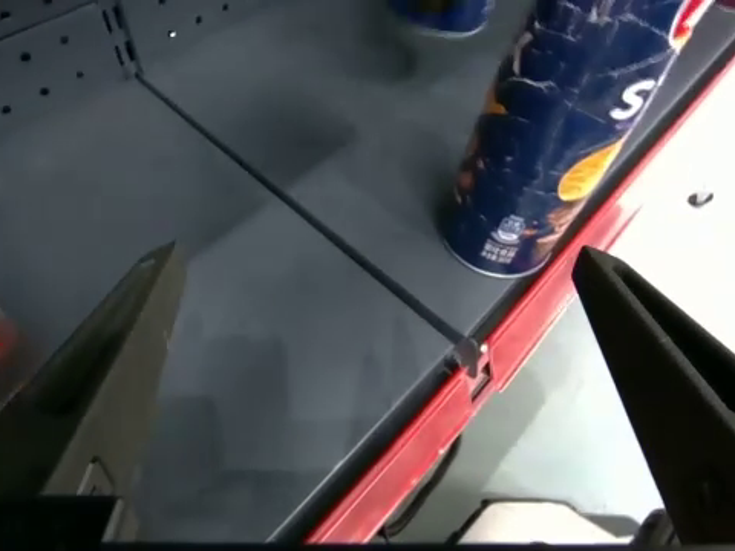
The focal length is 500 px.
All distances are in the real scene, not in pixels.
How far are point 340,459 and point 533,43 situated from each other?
190mm

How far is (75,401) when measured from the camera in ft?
0.255

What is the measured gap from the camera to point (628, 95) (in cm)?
19.5

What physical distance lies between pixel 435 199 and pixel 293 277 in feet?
0.342

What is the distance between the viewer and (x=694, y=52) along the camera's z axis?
1.442 ft

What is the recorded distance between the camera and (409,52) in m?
0.399

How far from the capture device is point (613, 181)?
1.128 feet

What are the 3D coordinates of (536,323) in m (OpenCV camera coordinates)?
(0.099, 0.029, 0.301)

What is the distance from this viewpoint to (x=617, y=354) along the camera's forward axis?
4.40 inches

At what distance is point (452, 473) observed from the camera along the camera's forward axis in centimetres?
106.4

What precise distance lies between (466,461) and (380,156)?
0.907 metres

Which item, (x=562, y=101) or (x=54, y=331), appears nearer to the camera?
(x=562, y=101)

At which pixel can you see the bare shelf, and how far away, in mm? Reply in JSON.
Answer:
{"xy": [285, 383], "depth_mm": 243}

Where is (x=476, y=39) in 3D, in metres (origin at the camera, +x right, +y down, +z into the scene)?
(0.089, -0.192, 0.420)

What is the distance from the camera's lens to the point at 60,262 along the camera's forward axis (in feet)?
0.870

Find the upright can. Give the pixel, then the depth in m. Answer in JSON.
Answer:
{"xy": [545, 138], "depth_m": 0.216}

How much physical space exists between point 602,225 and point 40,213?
0.340m

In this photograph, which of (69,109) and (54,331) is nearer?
(54,331)

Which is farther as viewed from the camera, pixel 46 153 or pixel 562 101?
pixel 46 153
